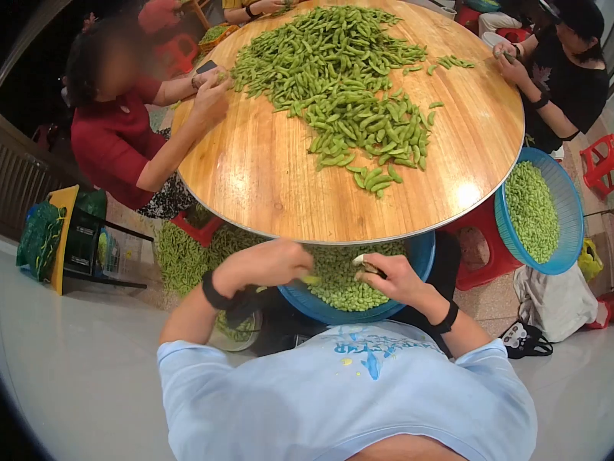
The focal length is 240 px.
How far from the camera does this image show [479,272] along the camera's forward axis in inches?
28.45

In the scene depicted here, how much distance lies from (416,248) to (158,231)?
1637 millimetres

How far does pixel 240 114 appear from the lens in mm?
556

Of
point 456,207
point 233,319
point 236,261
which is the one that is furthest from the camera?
point 456,207

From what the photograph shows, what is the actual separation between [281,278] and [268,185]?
231 mm

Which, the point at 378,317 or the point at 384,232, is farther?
the point at 378,317

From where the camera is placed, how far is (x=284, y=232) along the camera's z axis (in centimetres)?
44.8

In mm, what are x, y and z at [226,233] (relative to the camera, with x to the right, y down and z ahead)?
(-429, 18, 1213)

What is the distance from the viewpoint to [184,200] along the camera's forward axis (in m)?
0.834

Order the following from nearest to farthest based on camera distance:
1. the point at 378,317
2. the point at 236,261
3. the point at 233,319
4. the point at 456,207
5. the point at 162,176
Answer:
the point at 236,261, the point at 233,319, the point at 456,207, the point at 378,317, the point at 162,176

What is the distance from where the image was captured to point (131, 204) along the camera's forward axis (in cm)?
78.5

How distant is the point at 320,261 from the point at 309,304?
0.510 feet

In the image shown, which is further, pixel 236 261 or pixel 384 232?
pixel 384 232

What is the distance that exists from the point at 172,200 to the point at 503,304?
161.1 cm

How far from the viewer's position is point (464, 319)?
12.41 inches

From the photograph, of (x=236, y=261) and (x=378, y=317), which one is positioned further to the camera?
(x=378, y=317)

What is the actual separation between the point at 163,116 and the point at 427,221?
2365 mm

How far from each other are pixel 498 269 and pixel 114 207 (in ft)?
9.194

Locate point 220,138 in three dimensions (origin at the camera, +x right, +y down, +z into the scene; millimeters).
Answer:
(-226, -231, 547)

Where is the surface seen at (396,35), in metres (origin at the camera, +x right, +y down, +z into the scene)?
(0.274, -0.639, 0.531)

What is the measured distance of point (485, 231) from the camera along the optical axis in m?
0.658

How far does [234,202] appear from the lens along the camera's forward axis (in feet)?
1.610

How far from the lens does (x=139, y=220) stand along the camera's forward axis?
160.6 cm
